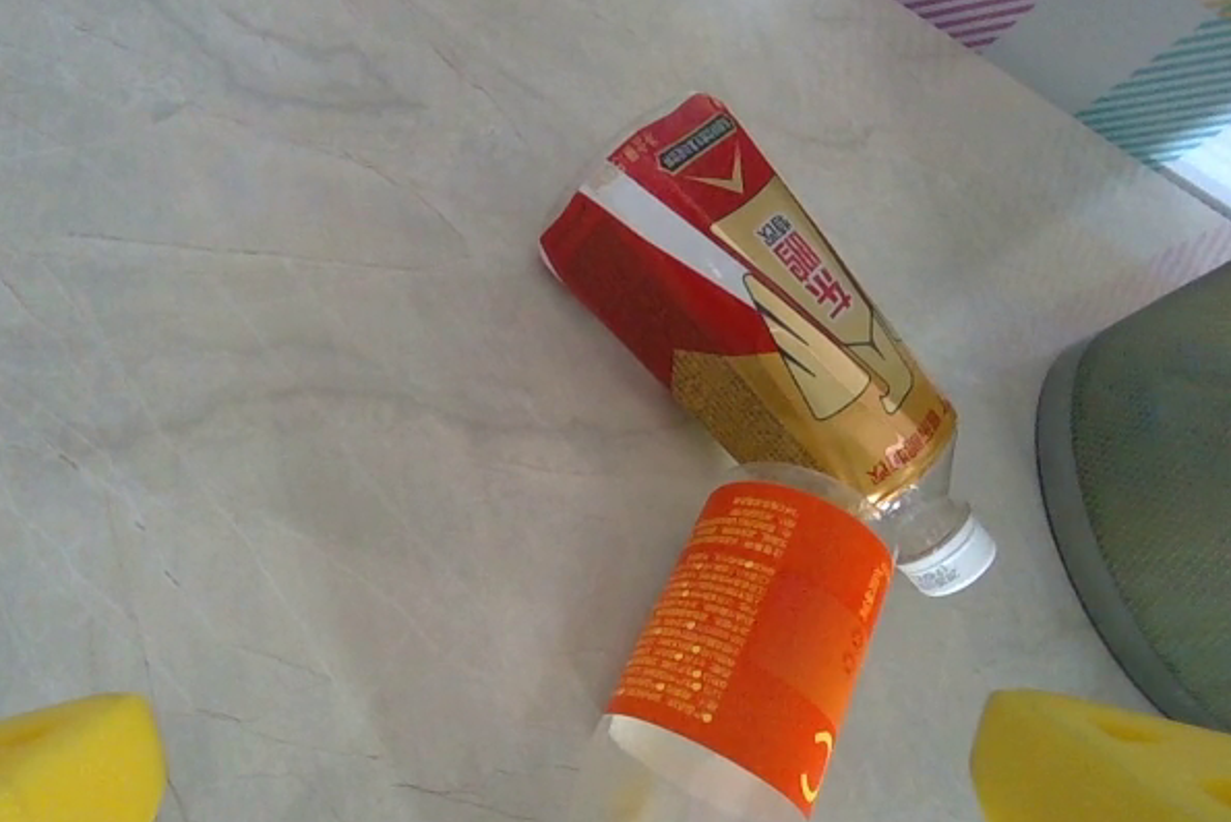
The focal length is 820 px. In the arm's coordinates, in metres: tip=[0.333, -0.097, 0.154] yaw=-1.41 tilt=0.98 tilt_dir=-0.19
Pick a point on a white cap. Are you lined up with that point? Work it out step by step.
White cap: pixel (940, 572)
Going straight down, the gripper lands at: (320, 775)
Gap right in the picture: about 0.185 m
Gap up in the picture: about 0.062 m
Picture right, in the arm's axes = (cos(yaw), sin(yaw)) = (cos(-1.41), sin(-1.41)) = (0.160, -0.987)
Picture up, in the arm's axes = (-sin(yaw), cos(yaw)) = (0.987, 0.160)
Move = gap right * picture right + gap up * picture up = 0.185 * (0.160, -0.987) + 0.062 * (0.987, 0.160) = (0.091, -0.173) m
Target = tip + move = (0.333, -0.097) + (0.091, -0.173) = (0.424, -0.270) m
Distance to move = sqrt(0.091^2 + (-0.173)^2) = 0.195 m
Lined up (within 0.02 m)? 0.195 >= 0.02, so no
